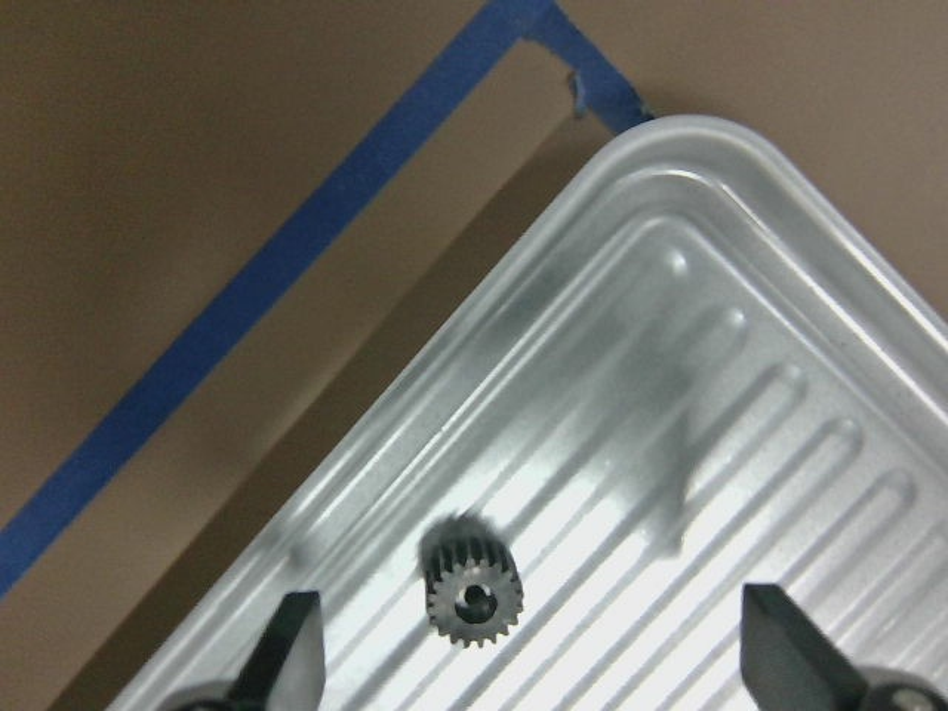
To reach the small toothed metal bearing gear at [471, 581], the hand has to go left.
